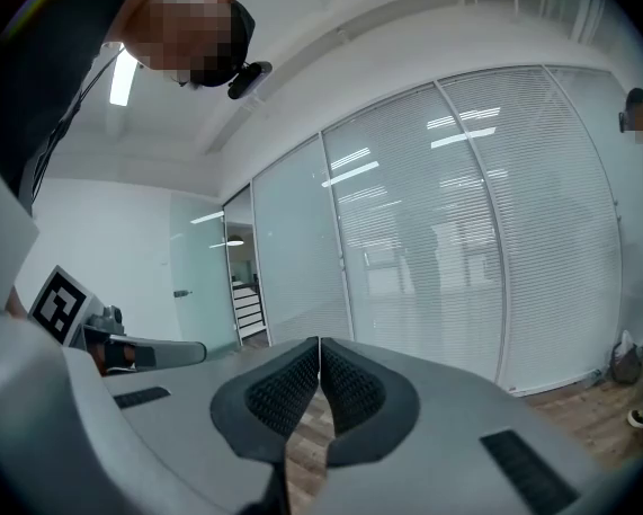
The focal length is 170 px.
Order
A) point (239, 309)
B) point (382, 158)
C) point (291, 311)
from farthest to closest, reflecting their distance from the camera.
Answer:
point (239, 309), point (291, 311), point (382, 158)

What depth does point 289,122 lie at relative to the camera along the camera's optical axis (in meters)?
1.607

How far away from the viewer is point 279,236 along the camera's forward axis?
172.3cm

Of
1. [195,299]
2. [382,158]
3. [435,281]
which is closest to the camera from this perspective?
[435,281]

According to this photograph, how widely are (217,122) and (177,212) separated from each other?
1450mm

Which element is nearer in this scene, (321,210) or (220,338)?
(321,210)

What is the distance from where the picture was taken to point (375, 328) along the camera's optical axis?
46.97 inches

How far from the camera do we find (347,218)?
1295 millimetres

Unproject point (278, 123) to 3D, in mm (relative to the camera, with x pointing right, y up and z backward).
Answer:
(-517, 1632, -1711)

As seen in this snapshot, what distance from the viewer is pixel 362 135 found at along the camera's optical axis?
118.6 cm

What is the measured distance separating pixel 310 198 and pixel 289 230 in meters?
0.369

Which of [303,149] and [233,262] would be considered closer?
[303,149]

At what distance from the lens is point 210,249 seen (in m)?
2.256

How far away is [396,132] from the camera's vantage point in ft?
3.385

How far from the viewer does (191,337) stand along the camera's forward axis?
5.975ft

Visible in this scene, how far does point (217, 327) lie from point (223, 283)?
66.6 cm

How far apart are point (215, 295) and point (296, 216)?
1.756 m

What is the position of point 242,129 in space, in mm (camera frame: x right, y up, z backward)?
(-1264, 2067, -2192)

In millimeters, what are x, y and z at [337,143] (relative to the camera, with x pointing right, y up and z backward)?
(140, 991, -1312)

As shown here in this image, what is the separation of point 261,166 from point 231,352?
8.758 feet

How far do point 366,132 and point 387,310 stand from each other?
139.0 centimetres

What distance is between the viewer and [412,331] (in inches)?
41.10

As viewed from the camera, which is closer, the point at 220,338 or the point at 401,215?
the point at 401,215
